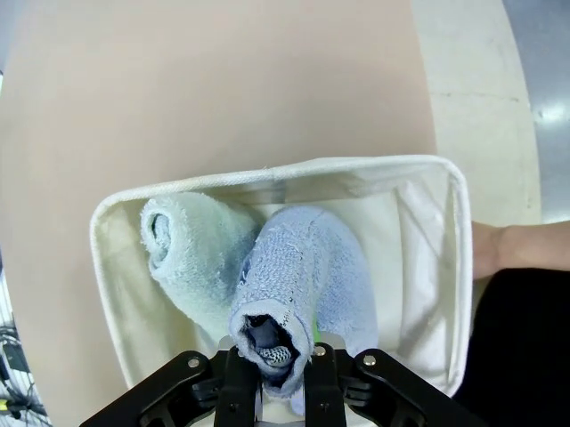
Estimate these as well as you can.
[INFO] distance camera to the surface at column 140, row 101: 328 mm
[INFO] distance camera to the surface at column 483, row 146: 1206 mm
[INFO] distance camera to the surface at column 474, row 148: 1206 mm
